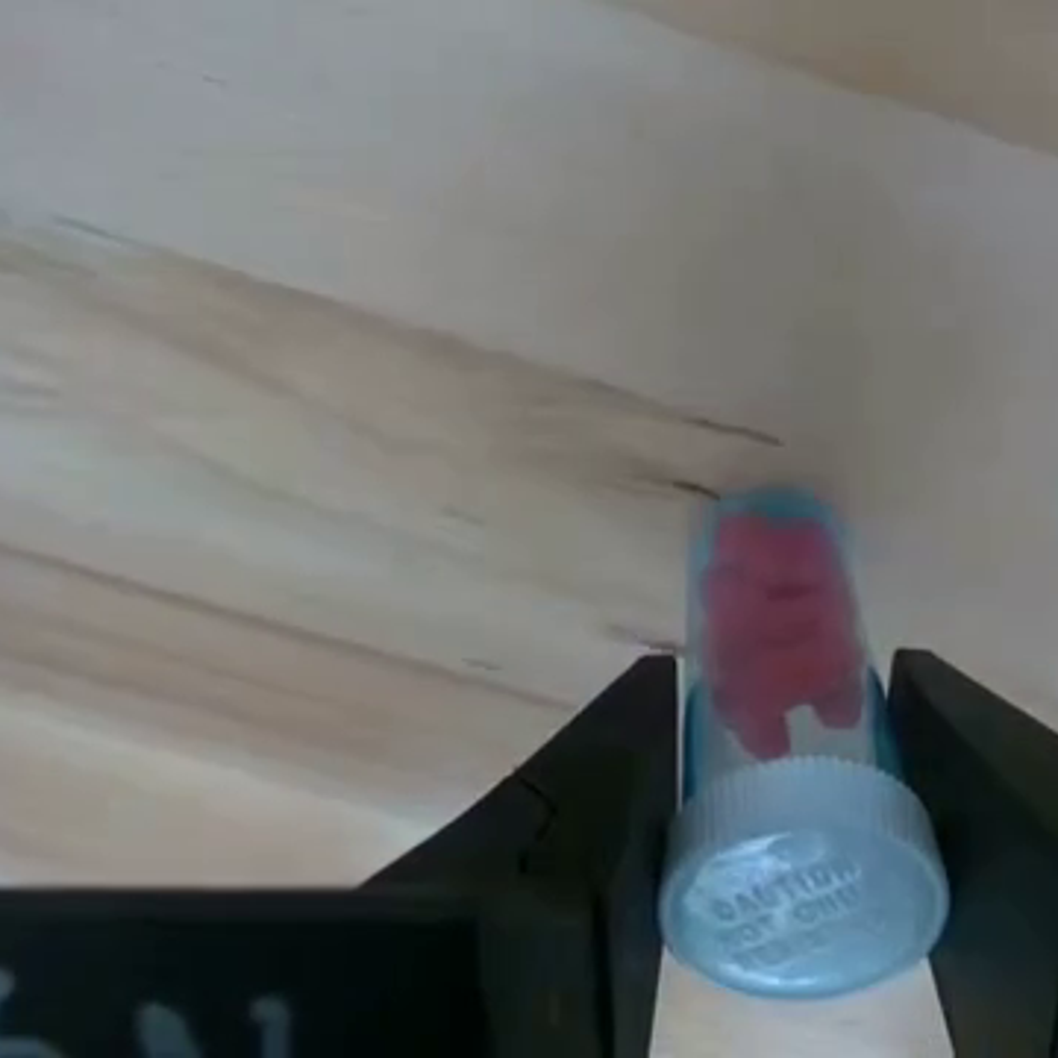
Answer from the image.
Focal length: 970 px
Could you tell me whether the cap would fit into a gap 50 millimeters wide? Reply YES or NO.
YES

From this vantage point, how far off is the cap (millimeters)?
79

